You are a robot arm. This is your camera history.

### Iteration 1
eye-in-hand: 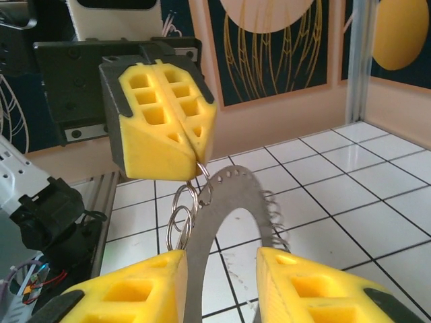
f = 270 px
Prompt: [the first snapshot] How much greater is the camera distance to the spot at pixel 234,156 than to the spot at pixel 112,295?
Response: 64.1cm.


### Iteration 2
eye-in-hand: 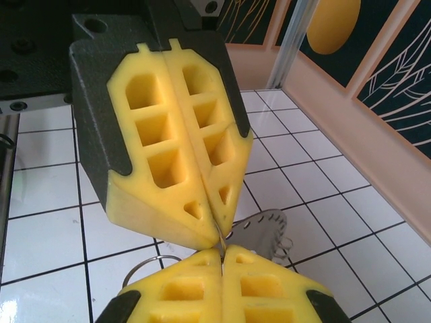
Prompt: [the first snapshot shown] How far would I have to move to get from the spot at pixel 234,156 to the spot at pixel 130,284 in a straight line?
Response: 64.3cm.

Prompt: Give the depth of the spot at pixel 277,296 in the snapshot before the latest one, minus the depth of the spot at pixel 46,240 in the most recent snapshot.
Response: -31.9cm.

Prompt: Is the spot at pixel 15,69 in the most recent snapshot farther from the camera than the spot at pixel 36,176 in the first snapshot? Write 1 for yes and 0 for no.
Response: 0

